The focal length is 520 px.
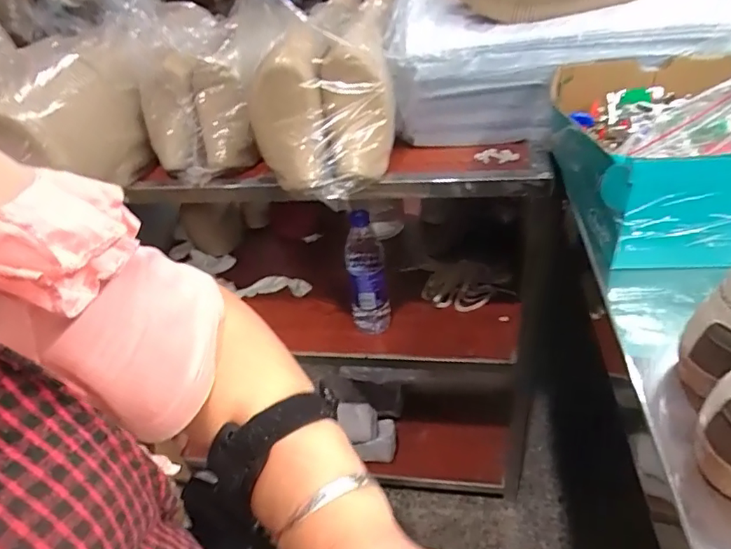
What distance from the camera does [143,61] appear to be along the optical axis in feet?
2.325

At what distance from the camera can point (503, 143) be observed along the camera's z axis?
72.7 cm

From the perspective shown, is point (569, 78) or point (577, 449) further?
point (577, 449)

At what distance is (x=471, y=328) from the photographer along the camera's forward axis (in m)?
0.893

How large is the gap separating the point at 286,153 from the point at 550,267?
0.677 meters

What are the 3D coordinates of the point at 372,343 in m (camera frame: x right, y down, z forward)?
(0.013, 0.118, 0.886)

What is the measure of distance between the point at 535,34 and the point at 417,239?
25.44 inches

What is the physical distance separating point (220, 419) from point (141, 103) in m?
0.604

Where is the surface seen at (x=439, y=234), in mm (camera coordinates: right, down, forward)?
(173, -93, 1215)

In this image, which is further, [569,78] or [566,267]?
[566,267]

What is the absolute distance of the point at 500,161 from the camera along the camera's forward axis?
27.79 inches

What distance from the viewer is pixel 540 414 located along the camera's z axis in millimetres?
1249

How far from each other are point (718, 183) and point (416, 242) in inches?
34.06

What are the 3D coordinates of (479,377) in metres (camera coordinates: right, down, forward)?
(0.257, 0.232, 1.164)

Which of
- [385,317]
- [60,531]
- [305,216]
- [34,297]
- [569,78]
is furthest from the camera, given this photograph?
[305,216]

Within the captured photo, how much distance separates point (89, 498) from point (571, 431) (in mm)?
1231

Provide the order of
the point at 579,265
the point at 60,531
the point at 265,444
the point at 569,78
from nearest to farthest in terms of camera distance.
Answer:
the point at 60,531, the point at 265,444, the point at 569,78, the point at 579,265

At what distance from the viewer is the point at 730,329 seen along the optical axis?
325 mm

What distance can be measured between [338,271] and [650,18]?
0.738m

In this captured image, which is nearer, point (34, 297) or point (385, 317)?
point (34, 297)

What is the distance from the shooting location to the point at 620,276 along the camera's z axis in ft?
1.590

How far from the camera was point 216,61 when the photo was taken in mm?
708

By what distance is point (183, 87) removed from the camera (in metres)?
0.727
